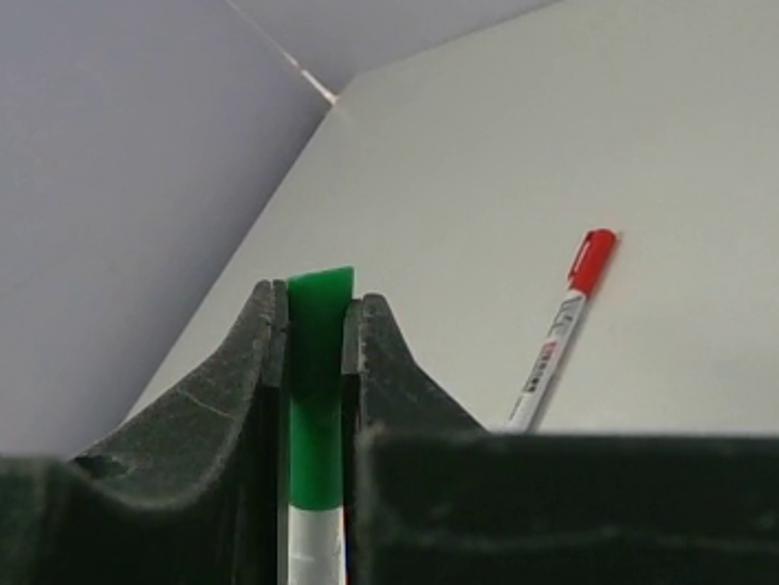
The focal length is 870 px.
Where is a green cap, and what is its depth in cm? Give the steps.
Location: (317, 297)
Edge pixels: (313, 509), (321, 274)
Size in the image = √((321 - 313)² + (509 - 274)²) = 235 px
Actual size ≈ 4.1 cm
Depth = focal length · actual size / size in the image = 870 · 4.1 / 235 = 15.2 cm
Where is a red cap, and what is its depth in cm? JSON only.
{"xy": [597, 249], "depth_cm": 45.8}
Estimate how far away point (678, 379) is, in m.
0.376
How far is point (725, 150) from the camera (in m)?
0.452
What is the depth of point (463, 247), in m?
0.562
